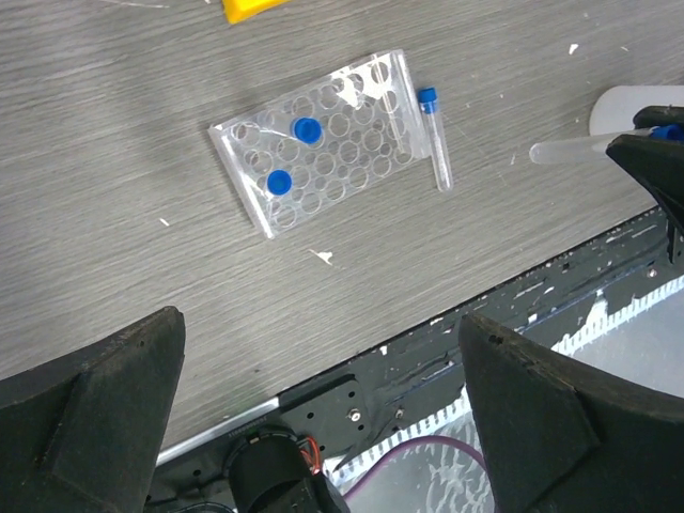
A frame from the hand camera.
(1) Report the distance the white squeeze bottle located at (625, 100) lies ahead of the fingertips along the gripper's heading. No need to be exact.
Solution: The approach depth from the fingertips to the white squeeze bottle is about 280 millimetres.
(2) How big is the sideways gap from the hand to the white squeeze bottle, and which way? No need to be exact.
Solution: Centering the tool tip on the white squeeze bottle calls for a sideways translation of 263 millimetres right.
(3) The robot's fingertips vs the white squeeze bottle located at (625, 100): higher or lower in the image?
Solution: In the image, the robot's fingertips appear lower than the white squeeze bottle located at (625, 100).
